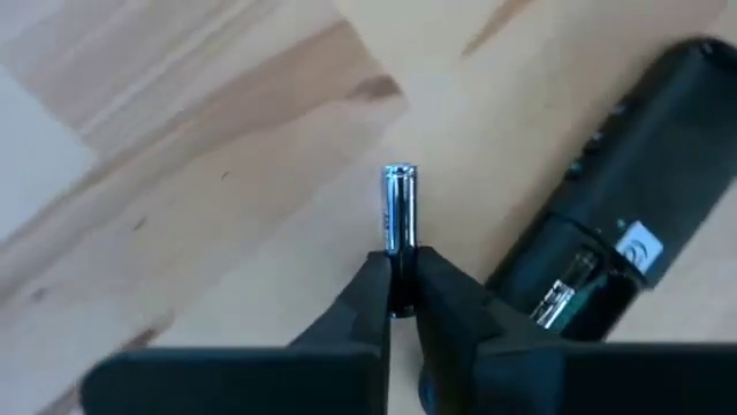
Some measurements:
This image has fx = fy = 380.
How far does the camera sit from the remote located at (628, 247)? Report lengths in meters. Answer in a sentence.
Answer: The camera is separated from the remote located at (628, 247) by 0.093 m.
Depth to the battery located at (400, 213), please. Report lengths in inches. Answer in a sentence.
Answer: The battery located at (400, 213) has a depth from the camera of 3.7 in.
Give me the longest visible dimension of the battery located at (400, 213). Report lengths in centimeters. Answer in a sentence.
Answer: The object referred to as the battery located at (400, 213) is roughly 3.9 cm long.
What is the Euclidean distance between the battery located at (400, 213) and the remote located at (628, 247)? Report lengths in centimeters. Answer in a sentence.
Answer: From the battery located at (400, 213) to the remote located at (628, 247) it is 5.7 cm.
